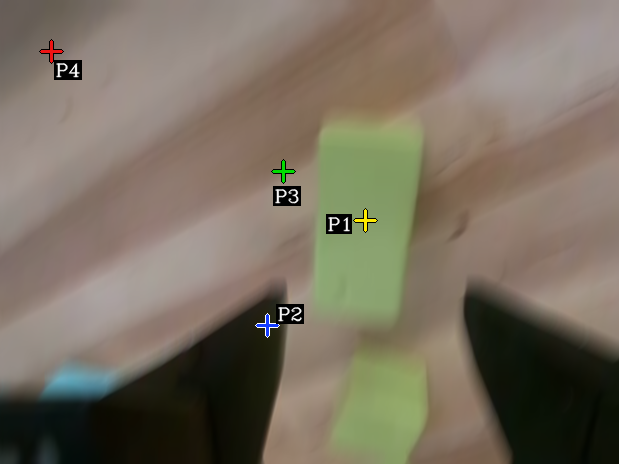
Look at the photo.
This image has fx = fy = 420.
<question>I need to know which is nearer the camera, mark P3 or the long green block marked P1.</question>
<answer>The long green block marked P1.</answer>
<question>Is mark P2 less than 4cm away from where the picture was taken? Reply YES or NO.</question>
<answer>NO.</answer>
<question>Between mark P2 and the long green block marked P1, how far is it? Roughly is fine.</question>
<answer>5cm.</answer>
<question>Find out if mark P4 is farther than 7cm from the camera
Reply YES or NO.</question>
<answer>YES.</answer>
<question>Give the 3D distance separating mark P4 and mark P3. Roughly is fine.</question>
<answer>9cm.</answer>
